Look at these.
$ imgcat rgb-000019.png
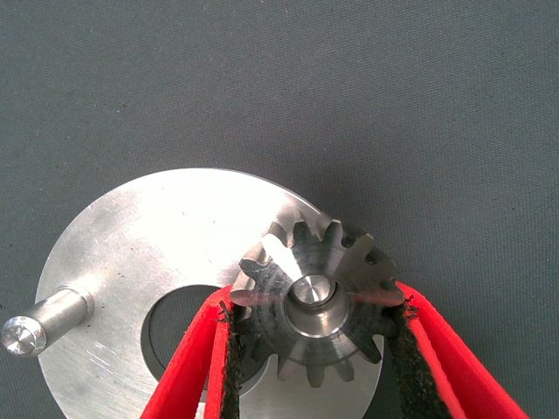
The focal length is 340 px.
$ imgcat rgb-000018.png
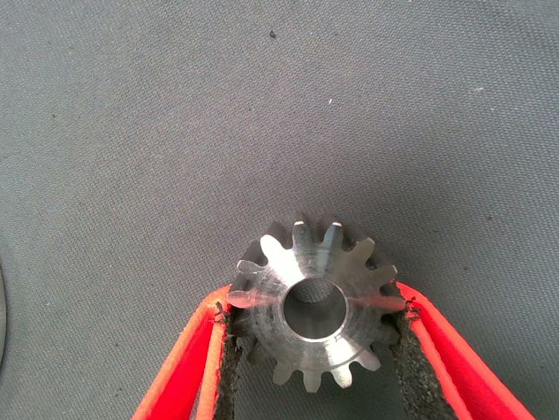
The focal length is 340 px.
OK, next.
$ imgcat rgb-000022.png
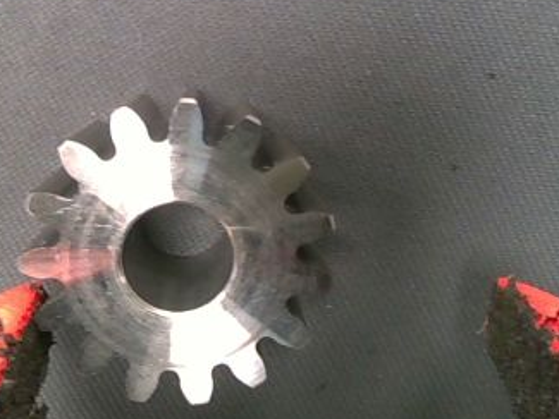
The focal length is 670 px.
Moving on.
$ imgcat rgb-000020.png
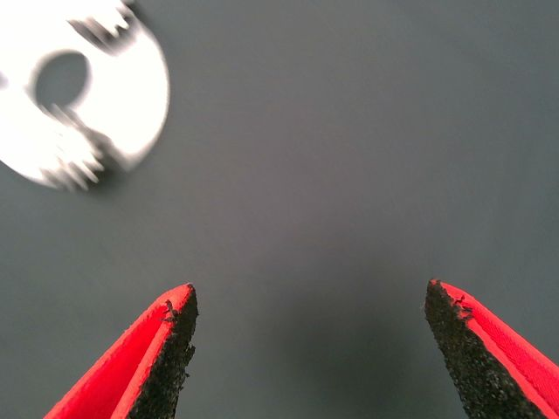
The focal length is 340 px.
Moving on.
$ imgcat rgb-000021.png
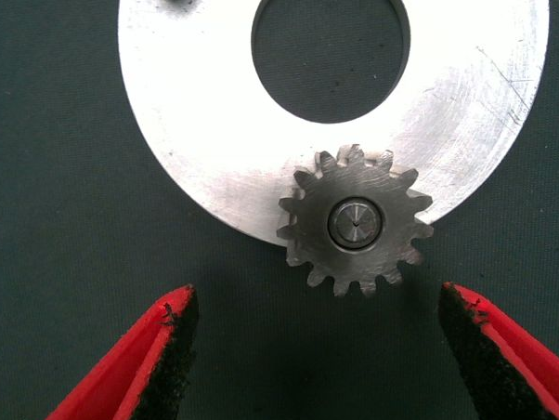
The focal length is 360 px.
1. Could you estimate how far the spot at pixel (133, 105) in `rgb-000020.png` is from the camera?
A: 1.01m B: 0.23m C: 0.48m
B
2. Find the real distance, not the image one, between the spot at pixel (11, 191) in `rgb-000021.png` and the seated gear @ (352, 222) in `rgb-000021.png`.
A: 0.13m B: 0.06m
A
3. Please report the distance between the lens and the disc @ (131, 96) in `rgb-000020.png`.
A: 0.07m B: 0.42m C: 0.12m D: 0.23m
D
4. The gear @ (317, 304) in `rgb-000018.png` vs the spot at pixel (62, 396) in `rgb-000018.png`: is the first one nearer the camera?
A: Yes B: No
A
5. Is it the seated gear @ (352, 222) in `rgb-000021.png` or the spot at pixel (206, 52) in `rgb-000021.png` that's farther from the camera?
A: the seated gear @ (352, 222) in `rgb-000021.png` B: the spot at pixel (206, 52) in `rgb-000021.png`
B
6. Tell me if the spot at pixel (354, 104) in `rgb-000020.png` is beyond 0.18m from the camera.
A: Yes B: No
A
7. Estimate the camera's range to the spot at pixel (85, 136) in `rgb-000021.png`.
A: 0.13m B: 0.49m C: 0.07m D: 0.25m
A
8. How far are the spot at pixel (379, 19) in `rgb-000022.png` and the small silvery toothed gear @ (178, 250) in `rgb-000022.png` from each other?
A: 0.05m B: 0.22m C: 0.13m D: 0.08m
A
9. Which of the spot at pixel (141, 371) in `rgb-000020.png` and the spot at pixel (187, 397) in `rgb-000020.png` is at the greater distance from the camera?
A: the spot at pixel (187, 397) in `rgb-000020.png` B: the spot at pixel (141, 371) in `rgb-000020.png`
A
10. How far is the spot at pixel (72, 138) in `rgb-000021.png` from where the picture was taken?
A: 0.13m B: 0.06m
A
